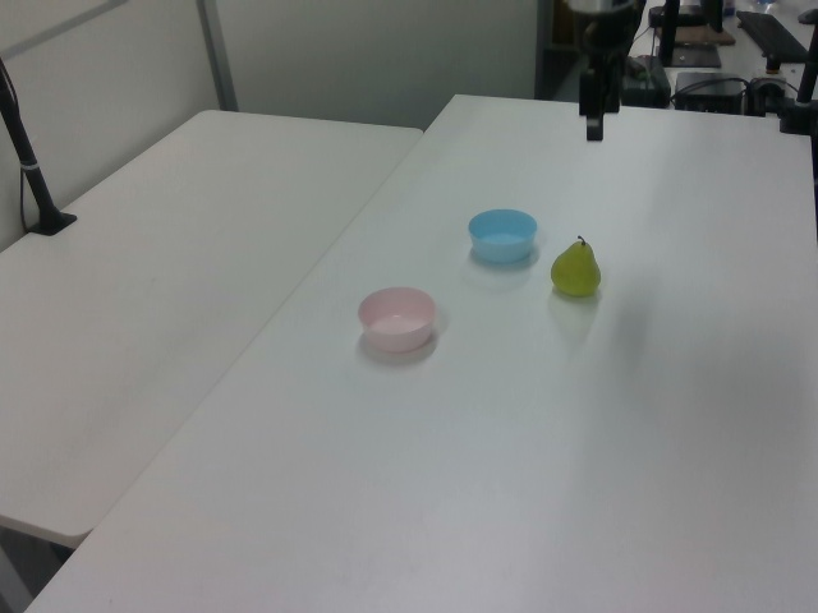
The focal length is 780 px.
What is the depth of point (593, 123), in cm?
104.8
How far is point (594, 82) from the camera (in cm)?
99.9
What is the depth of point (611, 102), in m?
1.12
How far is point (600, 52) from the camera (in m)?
1.01
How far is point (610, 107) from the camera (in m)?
1.13
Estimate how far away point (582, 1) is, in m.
0.97
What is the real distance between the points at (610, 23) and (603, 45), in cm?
2.8
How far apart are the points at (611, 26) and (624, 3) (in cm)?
3.1
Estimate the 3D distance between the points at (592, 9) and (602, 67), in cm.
7.6
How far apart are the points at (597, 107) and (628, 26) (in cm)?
10.7
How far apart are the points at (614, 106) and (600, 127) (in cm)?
9.4
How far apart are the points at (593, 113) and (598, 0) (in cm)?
13.7
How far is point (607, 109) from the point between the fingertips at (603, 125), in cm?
4.5
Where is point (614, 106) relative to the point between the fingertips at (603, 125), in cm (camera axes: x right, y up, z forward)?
2.1, 3.3, 2.3
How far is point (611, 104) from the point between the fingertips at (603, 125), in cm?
4.6
